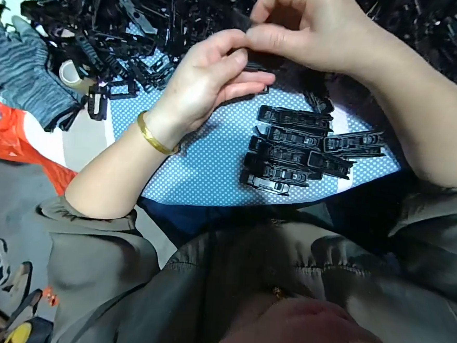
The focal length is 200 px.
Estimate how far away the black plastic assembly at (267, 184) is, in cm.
26.1
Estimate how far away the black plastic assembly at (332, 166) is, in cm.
24.5
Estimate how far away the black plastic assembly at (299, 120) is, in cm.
25.1
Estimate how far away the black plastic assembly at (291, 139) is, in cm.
23.5
